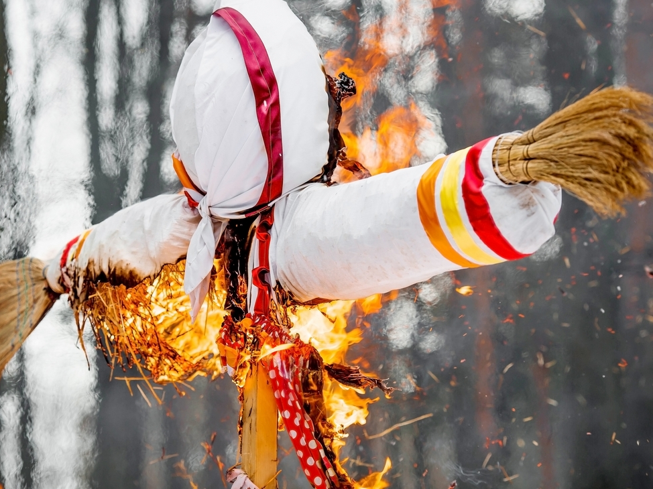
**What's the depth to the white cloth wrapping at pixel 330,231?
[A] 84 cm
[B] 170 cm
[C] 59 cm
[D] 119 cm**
B

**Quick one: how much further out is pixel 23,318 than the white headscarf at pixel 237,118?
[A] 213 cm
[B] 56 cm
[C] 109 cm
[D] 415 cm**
B

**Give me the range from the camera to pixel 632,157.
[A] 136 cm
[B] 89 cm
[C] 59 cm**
A

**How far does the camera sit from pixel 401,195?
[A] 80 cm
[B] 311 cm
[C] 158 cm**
C

